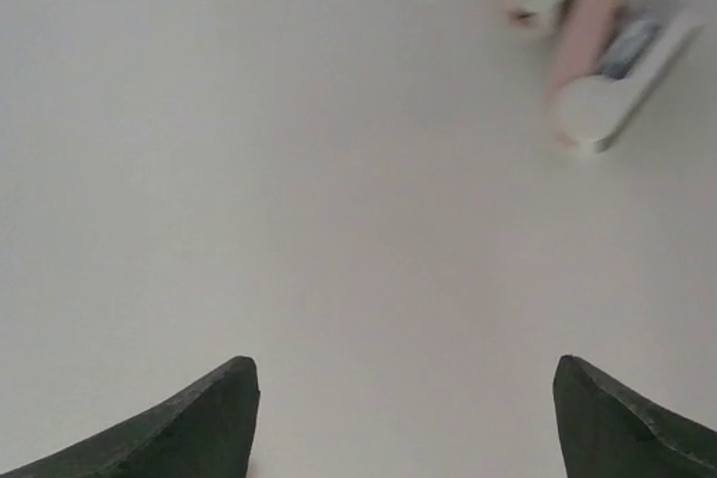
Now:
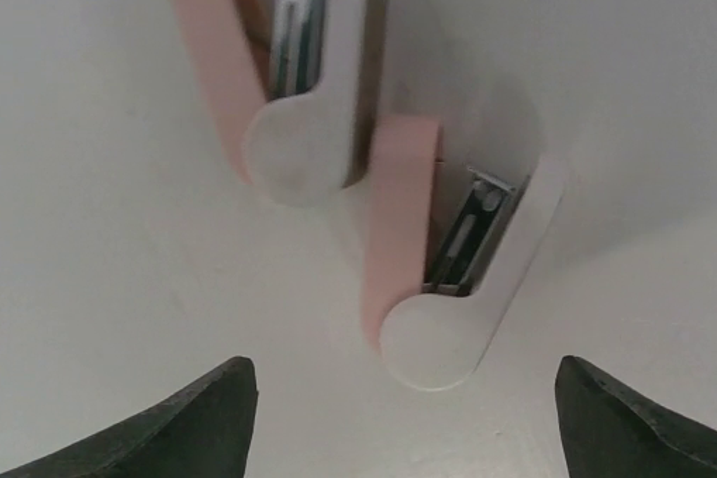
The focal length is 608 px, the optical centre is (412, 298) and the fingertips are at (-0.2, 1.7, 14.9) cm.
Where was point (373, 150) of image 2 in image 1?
[576, 0]
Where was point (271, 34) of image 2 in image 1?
out of view
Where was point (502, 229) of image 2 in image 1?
[647, 53]
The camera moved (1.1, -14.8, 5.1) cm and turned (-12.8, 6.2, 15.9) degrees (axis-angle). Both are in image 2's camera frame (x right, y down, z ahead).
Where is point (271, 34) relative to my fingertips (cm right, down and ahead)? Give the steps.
Same point in image 1: out of view, so can't triangulate
Estimated depth ≈ 14.8 cm
Right of the camera = (x - centre x) * depth / focal length = (271 - 412) * 14.8 / 608 = -3.4 cm
Down from the camera = (y - centre y) * depth / focal length = (34 - 298) * 14.8 / 608 = -6.4 cm
From the fingertips = (right, down, depth) - fingertips = (-3.4, -6.4, 14.8) - (-0.2, 1.7, 14.9) = (-3.2, -8.1, -0.1) cm
Between the fingers? no
